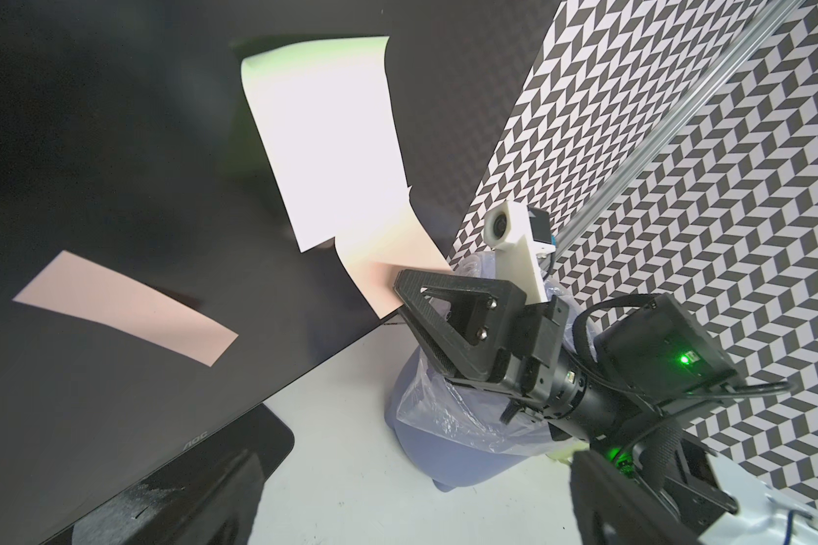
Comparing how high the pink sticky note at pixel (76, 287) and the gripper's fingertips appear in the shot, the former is higher.
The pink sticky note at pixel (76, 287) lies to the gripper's left.
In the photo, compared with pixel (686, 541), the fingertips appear higher.
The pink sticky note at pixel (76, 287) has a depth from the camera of 4 inches.
